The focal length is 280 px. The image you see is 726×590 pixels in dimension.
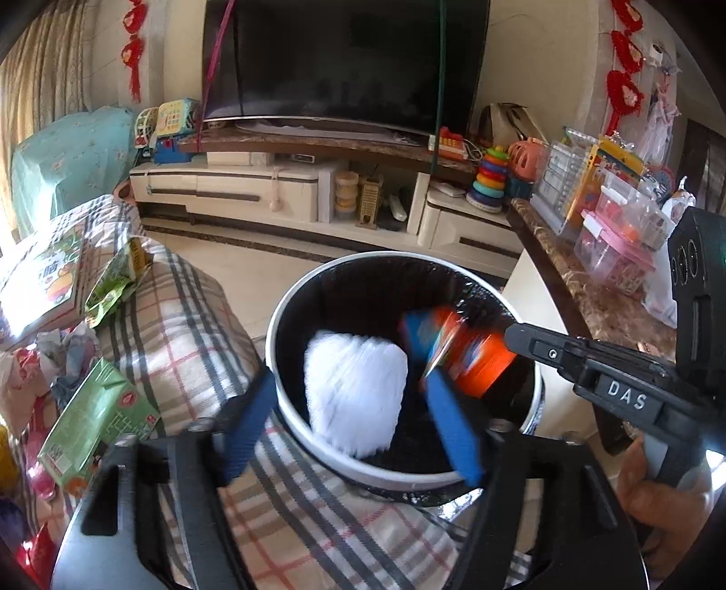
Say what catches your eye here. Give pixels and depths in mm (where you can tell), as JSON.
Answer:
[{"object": "green carton", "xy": [97, 413]}, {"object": "green packet", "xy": [115, 280], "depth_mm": 206}, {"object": "TV stand", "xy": [272, 190], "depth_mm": 1020}, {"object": "marble counter", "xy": [585, 296], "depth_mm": 347}, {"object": "plaid cloth", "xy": [180, 318], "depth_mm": 202}, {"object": "orange snack wrapper", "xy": [473, 359]}]

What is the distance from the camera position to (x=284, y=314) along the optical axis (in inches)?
7.77

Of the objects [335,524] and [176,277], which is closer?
[335,524]

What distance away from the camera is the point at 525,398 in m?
0.16

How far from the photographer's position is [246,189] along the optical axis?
3.416 feet

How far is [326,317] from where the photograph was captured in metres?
0.25

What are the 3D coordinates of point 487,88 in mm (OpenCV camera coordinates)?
(596, -904, 843)

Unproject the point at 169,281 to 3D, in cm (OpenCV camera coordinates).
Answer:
(-18.2, -1.8, 24.1)

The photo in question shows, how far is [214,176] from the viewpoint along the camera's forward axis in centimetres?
102.6

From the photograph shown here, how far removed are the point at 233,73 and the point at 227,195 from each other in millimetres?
618

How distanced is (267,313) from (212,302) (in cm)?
66.7

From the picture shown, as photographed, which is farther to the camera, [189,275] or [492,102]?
[492,102]

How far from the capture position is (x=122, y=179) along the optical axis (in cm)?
109.0

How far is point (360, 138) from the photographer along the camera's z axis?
3.089ft

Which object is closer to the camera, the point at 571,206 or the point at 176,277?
the point at 176,277

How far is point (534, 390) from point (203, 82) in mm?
1506

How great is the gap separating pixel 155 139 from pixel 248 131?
2.032 feet

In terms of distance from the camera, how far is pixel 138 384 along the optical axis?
0.15 metres
